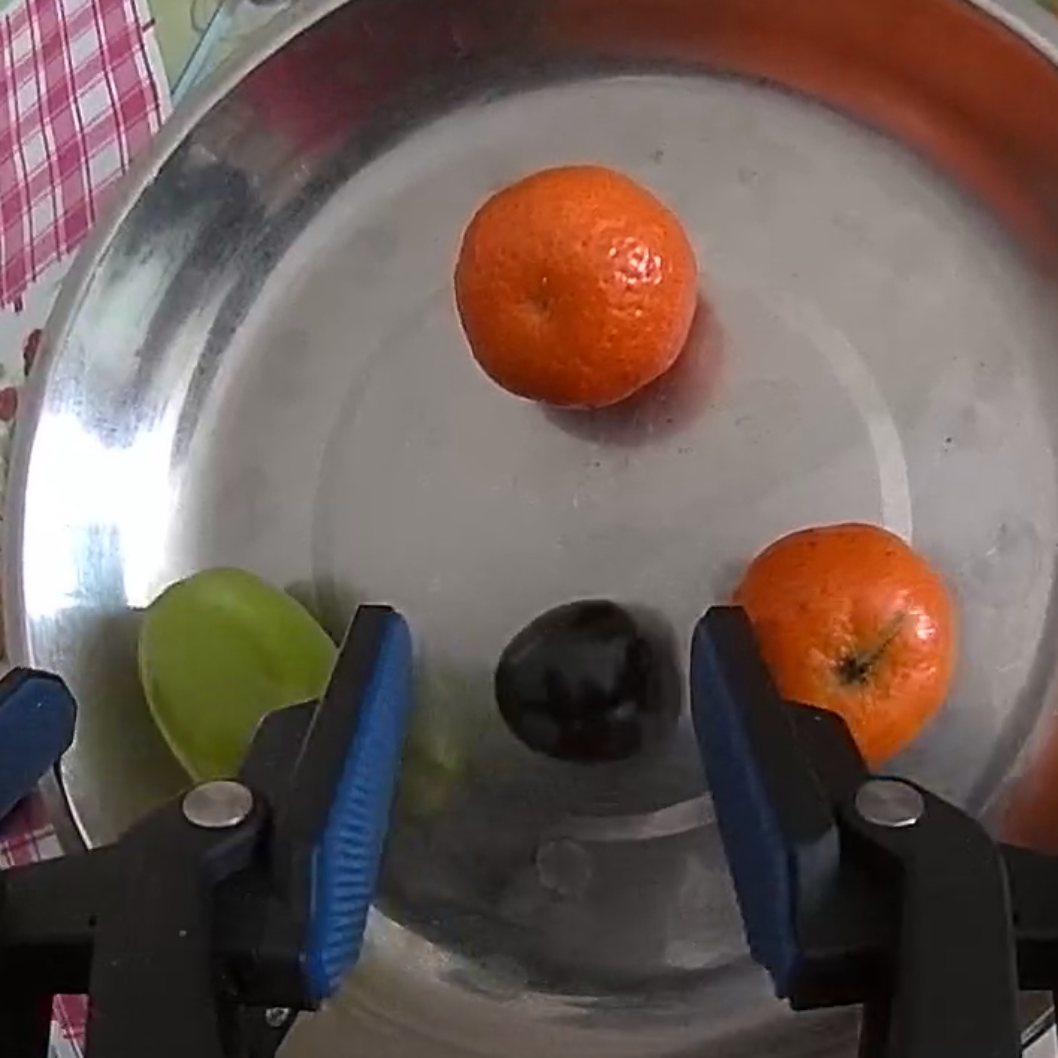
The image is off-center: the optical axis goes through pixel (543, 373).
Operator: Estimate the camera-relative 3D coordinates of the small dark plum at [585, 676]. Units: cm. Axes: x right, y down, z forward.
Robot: (0.7, 4.3, 13.6)
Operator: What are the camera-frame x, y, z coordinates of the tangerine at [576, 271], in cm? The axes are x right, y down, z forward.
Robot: (0.5, -1.9, 13.6)
